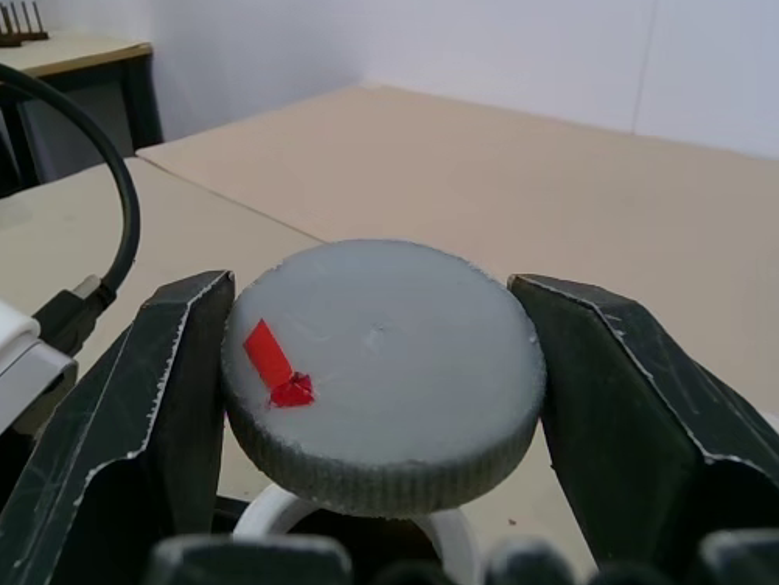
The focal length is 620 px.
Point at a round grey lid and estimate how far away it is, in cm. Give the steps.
Position in the image: (383, 366)
Edges: (224, 378), (544, 378)
Size in the image = 544 - 224 = 320 px
Actual size ≈ 4.3 cm
Distance = focal length × actual size / size in the image = 620 × 4.3 / 320 = 8.3 cm
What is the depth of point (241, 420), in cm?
8.0
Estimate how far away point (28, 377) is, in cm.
12.1
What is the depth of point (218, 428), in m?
0.085
